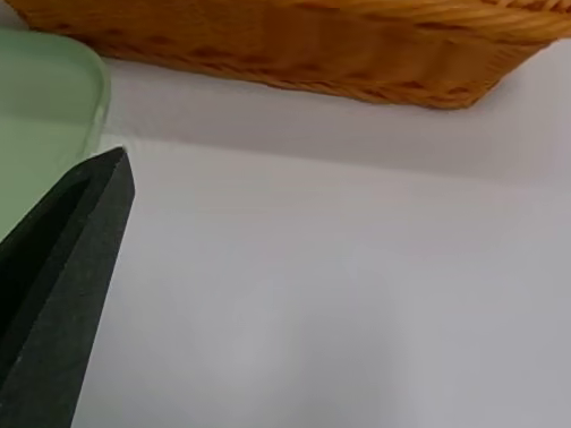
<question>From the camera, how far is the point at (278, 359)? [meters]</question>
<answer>0.277 m</answer>
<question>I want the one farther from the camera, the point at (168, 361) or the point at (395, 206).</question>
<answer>The point at (395, 206)</answer>
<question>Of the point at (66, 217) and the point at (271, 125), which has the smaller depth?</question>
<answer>The point at (66, 217)</answer>
